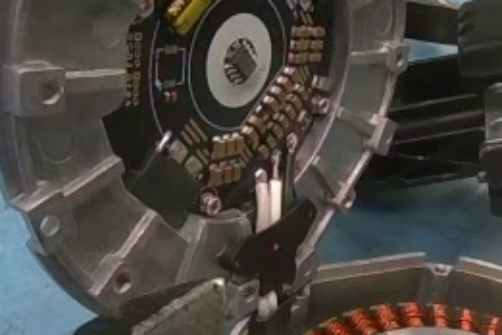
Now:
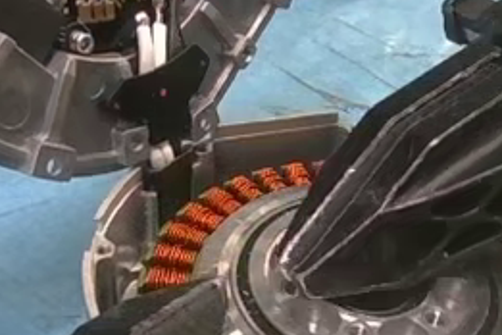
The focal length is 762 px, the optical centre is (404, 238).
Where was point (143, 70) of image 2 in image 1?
[260, 226]
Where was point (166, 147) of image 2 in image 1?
[271, 295]
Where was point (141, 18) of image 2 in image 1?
[260, 174]
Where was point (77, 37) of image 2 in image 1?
[208, 200]
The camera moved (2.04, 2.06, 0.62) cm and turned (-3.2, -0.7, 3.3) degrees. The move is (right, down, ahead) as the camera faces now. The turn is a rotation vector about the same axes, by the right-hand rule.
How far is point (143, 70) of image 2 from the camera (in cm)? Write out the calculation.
In image 1: (260, 226)
Lens distortion: small
With the camera's turn undone = (260, 226) rotated by (3.2, 0.7, -3.3) degrees = (268, 191)
Disparity in x = 268 - 143 = 125 px
Pixels from centre = 268 - 404 = -136 px
Depth = (focal length · move right - pixels from centre · move ahead) / disparity = (762 · 2.04 - (-136) · 0.62) / 125 = (1554.48 - (-84.32)) / 125 = 1638.8 / 125 = 13.1 cm
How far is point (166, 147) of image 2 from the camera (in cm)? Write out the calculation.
In image 1: (271, 295)
Lens distortion: small
With the camera's turn undone = (271, 295) rotated by (3.2, 0.7, -3.3) degrees = (283, 260)
Disparity in x = 283 - 166 = 117 px
Pixels from centre = 283 - 404 = -121 px
Depth = (focal length · move right - pixels from centre · move ahead) / disparity = (762 · 2.04 - (-121) · 0.62) / 117 = (1554.48 - (-75.02)) / 117 = 1629.5 / 117 = 13.9 cm
